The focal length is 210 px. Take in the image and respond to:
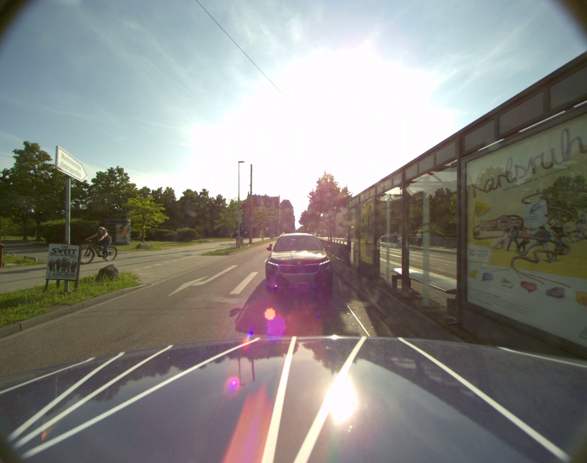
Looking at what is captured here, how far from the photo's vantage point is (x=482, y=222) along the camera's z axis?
2.27m

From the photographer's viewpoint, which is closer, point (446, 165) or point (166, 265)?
point (446, 165)

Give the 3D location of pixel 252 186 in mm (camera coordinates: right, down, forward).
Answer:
(-5887, -6586, 28921)

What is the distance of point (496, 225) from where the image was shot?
6.92ft

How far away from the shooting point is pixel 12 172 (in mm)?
27644

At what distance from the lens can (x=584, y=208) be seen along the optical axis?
1483 mm

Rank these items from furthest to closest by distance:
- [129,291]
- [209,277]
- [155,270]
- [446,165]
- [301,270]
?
[155,270], [209,277], [129,291], [301,270], [446,165]

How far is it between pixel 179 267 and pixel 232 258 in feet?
13.3

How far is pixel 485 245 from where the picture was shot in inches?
88.2

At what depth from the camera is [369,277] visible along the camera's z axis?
570 centimetres

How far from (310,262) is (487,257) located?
11.5ft

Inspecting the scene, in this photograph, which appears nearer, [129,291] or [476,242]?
[476,242]

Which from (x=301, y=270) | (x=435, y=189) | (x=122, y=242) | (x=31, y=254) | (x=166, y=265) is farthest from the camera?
(x=122, y=242)

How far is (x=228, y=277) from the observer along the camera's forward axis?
7.95 meters

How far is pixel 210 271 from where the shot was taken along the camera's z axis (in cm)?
929

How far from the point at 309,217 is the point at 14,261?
28.5 metres

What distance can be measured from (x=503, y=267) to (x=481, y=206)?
68cm

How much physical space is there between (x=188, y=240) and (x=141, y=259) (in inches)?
898

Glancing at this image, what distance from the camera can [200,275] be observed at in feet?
27.7

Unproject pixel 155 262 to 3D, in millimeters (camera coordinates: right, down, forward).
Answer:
(-7449, 1551, 11031)

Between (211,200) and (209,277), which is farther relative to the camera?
(211,200)

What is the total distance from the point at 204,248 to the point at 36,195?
92.7ft

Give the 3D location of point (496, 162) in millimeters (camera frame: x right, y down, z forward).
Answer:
(2005, -708, 2053)
